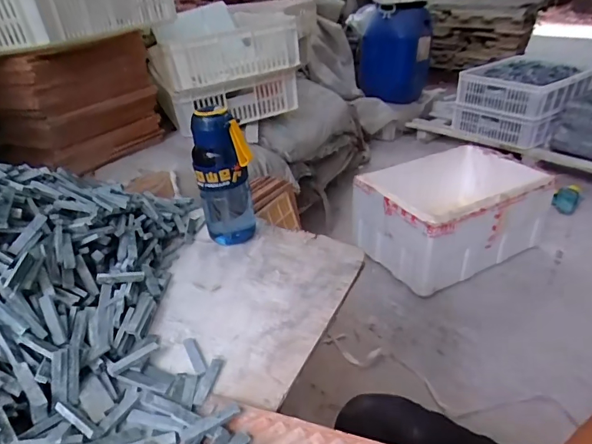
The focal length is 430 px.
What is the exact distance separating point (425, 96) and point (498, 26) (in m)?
0.54

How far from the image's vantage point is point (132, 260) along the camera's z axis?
0.61 m

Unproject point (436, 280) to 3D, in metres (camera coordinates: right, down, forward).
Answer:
(0.405, 0.167, 1.244)

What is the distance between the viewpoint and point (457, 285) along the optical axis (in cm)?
129.1

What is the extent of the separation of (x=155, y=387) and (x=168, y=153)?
0.76 m

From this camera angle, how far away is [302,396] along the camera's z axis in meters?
0.96

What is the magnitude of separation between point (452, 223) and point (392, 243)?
0.719 feet

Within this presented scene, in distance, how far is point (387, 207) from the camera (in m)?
1.27

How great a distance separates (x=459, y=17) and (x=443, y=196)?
138.4 cm

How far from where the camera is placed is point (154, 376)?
499 mm

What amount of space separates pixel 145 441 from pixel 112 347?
134 millimetres

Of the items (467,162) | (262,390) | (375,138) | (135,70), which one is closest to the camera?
(262,390)

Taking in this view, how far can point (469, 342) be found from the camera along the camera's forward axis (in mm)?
1124

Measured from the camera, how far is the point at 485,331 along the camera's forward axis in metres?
1.16

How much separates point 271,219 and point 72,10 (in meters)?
0.63

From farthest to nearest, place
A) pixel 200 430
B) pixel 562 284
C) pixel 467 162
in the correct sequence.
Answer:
pixel 467 162
pixel 562 284
pixel 200 430

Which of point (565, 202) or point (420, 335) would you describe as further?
point (565, 202)

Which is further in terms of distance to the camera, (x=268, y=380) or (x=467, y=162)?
(x=467, y=162)

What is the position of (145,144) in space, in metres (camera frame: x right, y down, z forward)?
(-0.413, -0.212, 1.183)

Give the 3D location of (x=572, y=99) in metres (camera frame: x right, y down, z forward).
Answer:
(1.104, -0.488, 1.727)

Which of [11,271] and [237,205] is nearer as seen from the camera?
[11,271]

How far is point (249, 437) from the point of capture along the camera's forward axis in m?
0.43

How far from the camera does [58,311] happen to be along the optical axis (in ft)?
1.67
